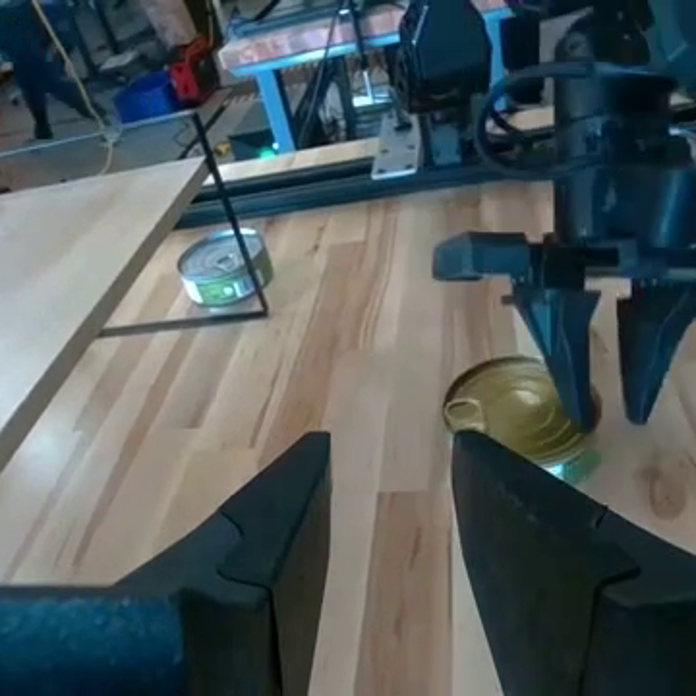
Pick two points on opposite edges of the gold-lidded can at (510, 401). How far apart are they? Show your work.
Real size ≈ 8.2 cm
Endpoints: (455, 379), (582, 431)
Size in the image = sqrt((582 - 455)^2 + (431 - 379)^2) = 137 px
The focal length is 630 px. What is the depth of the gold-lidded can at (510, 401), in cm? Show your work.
Distance from the camera = focal length * real size / size in the image = 630 * 8.2 / 137 = 37.7 cm
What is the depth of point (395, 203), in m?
0.655
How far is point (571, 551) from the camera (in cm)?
6.5
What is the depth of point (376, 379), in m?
0.446
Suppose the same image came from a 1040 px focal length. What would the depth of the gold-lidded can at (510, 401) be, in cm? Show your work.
Distance from the camera = focal length * real size / size in the image = 1040 * 8.2 / 137 = 62.2 cm
